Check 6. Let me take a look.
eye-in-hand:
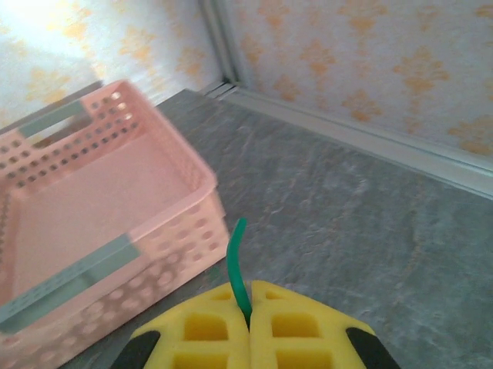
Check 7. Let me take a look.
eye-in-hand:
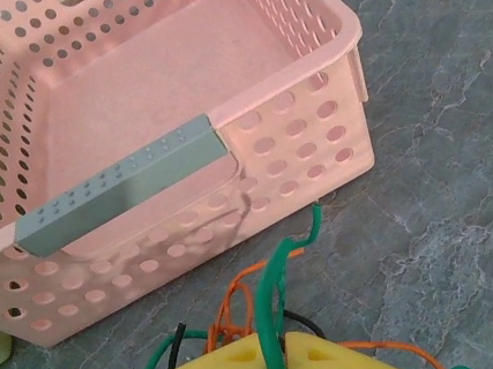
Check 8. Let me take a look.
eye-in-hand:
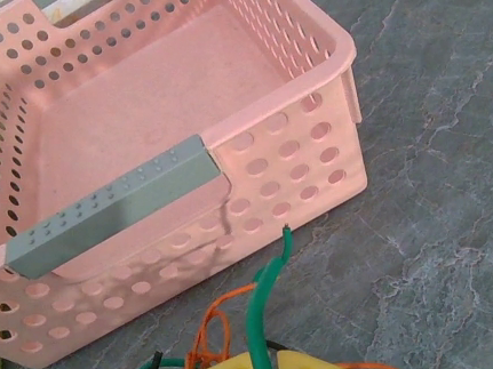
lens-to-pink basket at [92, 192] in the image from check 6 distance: 367 mm.
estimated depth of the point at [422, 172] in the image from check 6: 292 mm.
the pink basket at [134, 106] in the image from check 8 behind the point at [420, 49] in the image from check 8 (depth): 85 mm.
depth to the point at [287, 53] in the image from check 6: 454 mm.
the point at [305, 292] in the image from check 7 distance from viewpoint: 197 mm.
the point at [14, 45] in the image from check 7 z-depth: 392 mm.
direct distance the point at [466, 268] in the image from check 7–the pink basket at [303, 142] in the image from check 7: 83 mm.
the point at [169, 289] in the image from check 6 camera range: 233 mm.
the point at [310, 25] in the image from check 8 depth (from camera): 185 mm.
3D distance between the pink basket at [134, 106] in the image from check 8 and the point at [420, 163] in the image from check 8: 228 mm.
